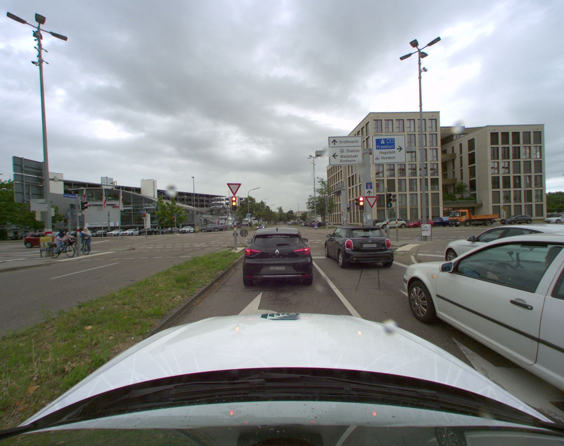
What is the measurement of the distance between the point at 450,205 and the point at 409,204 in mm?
11704

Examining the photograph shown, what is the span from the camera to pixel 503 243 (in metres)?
2.61

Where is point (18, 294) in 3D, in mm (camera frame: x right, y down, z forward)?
(-6331, 1685, 5565)

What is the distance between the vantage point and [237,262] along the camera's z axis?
9090 mm

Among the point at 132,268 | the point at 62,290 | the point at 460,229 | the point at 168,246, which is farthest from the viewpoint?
the point at 460,229

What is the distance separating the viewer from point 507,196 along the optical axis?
5884cm

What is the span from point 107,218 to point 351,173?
6384 cm

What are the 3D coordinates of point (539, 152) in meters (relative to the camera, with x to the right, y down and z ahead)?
(63.56, -17.25, 60.17)

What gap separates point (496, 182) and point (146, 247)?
247ft

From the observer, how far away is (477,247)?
2.85 meters

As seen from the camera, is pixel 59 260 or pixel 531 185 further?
pixel 531 185

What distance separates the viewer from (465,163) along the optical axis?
65.4 metres

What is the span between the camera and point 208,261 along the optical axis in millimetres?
8443

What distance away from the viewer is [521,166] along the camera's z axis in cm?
5904

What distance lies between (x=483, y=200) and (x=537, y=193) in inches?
501

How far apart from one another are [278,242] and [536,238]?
4.09 m

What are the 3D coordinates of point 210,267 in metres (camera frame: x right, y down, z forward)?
(-2.34, 1.42, 7.71)

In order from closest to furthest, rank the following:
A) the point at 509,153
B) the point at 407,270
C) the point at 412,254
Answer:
the point at 407,270 → the point at 412,254 → the point at 509,153

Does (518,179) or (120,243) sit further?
(518,179)

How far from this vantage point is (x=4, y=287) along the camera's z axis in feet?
20.9

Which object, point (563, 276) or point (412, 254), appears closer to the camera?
point (563, 276)

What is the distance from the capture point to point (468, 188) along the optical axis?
64728 millimetres

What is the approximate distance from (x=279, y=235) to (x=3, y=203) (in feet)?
189
